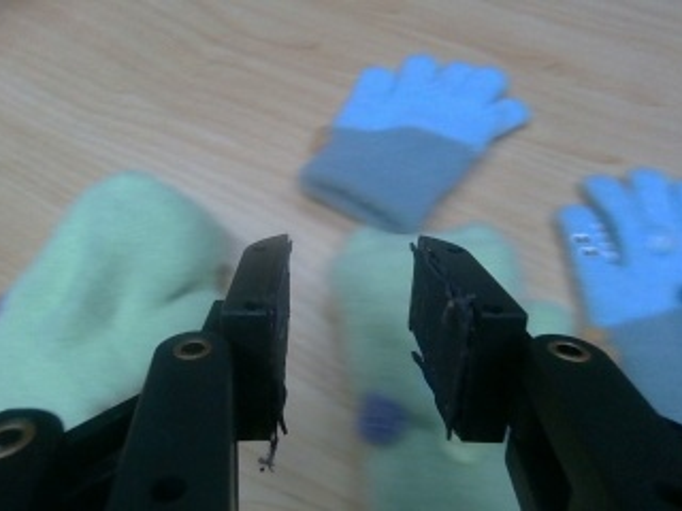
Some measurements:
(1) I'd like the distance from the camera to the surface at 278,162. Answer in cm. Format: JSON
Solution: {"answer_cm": 22.4}
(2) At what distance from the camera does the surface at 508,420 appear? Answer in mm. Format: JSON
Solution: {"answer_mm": 76}
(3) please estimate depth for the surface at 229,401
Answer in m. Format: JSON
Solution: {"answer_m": 0.061}
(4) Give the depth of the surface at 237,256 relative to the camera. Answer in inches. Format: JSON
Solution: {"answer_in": 7.6}
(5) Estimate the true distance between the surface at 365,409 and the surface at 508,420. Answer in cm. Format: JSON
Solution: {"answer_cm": 7.7}
